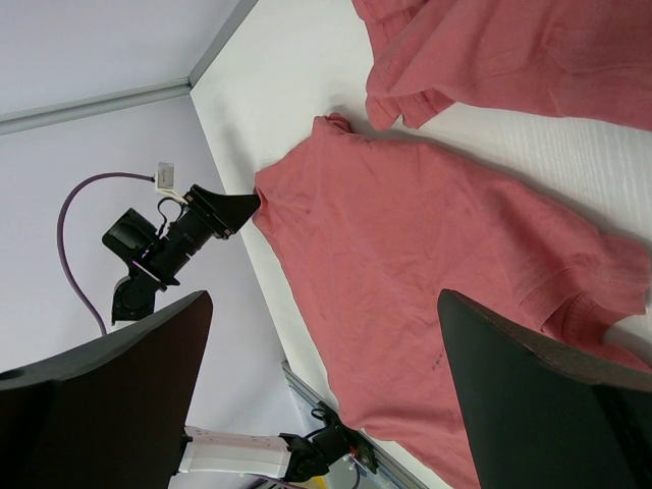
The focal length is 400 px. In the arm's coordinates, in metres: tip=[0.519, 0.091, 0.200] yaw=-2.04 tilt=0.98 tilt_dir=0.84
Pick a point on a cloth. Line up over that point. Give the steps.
Cloth: pixel (374, 224)
Going straight down, the gripper lands at: (585, 168)
Offset right in the picture: about -0.159 m
Offset up in the picture: about -0.123 m
Picture right, in the arm's axes = (cos(yaw), sin(yaw)) = (cos(-2.04), sin(-2.04)) = (-0.452, -0.892)
Picture up, in the arm's axes = (-sin(yaw), cos(yaw)) = (0.892, -0.452)
Move = offset right * picture right + offset up * picture up = -0.159 * (-0.452, -0.892) + (-0.123) * (0.892, -0.452) = (-0.038, 0.197) m
Goal = tip + move = (0.519, 0.091) + (-0.038, 0.197) = (0.481, 0.288) m
Distance to move = sqrt((-0.038)^2 + 0.197^2) = 0.201 m
Already lined up (within 0.02 m)? 0.201 >= 0.02, so no
